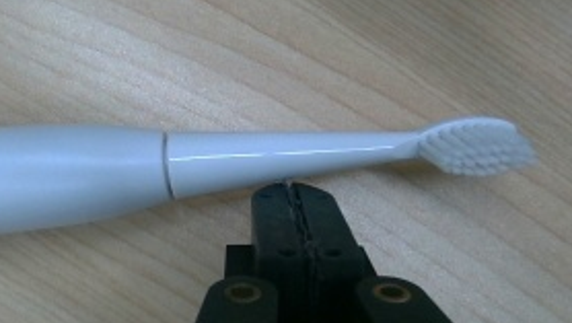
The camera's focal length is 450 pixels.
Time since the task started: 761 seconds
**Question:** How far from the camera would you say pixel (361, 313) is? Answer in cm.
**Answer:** approx. 6.8 centimeters

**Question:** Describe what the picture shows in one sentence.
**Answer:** A pale electric toothbrush lies on a light wood-grain surface, with the black jaws of a gripper pressed together just below it.

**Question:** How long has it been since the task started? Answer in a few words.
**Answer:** 761 seconds

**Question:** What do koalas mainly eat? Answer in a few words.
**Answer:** Eucalyptus leaves

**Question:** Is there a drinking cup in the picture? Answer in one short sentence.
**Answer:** No, there is no drinking cup in the picture.

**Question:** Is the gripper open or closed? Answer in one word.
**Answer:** Closed

